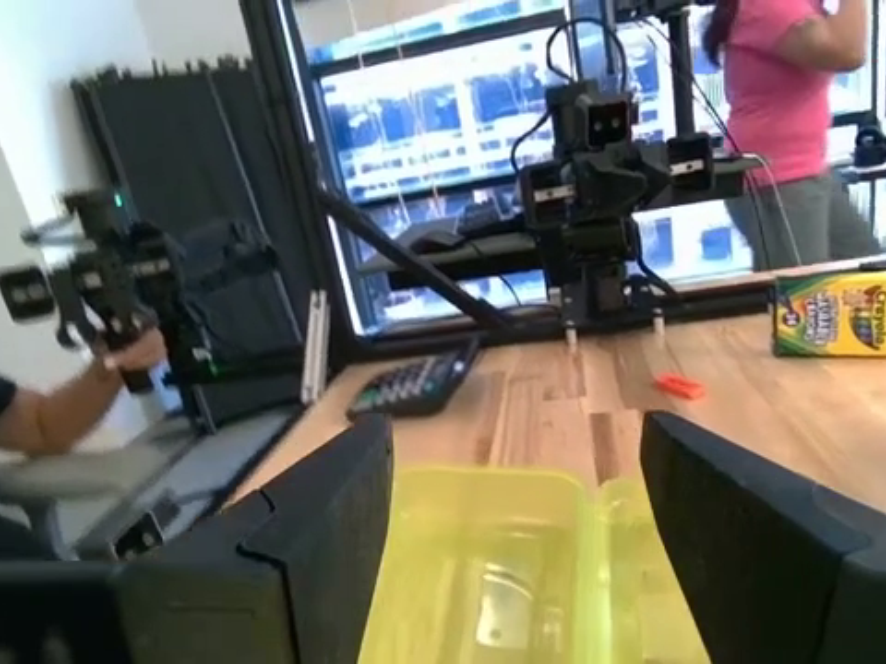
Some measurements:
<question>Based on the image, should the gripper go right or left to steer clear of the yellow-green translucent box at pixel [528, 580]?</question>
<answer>Left.</answer>
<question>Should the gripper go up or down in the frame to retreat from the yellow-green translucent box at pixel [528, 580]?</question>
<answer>Up.</answer>
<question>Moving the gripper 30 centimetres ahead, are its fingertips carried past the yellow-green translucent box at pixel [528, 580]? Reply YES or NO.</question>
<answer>YES.</answer>
